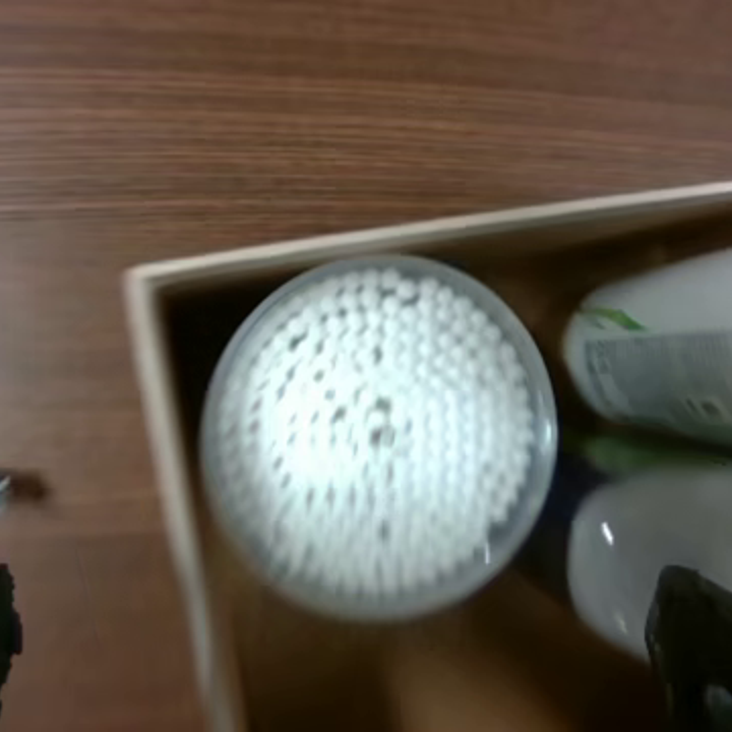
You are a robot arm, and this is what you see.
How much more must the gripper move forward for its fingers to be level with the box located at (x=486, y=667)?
About 3.8 inches.
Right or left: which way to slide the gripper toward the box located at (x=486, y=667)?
Right.
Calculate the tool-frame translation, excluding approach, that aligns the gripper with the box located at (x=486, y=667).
Right: 2.2 inches / down: 5.2 inches.
